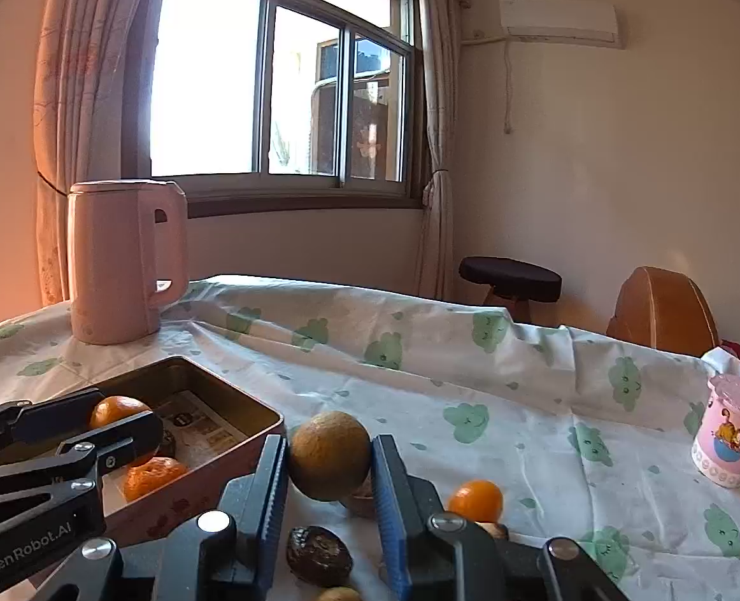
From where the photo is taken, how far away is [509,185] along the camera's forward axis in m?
2.363

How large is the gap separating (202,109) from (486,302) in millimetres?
1733

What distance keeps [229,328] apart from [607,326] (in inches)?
92.68

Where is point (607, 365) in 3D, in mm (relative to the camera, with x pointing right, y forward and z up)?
(273, 381, -64)

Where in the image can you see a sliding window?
(283, 79)

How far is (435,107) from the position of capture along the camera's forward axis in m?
2.146

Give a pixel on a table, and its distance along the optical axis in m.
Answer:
(511,417), 0.349 m

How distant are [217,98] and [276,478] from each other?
5.181 ft

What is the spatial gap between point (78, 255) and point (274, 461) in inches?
18.77

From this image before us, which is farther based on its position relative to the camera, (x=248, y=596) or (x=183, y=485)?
(x=183, y=485)

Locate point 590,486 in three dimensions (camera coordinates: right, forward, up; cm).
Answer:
(18.0, 24.9, -13.9)

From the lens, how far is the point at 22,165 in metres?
0.705

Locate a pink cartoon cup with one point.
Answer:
(734, 442)

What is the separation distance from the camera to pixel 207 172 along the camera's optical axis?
4.452ft

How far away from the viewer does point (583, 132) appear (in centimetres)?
201.5

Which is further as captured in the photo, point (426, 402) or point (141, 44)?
point (141, 44)

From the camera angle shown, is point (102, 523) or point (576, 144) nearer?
point (102, 523)

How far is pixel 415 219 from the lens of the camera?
238.8 centimetres

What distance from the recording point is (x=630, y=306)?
4.602 ft

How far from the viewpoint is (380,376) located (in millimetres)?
403
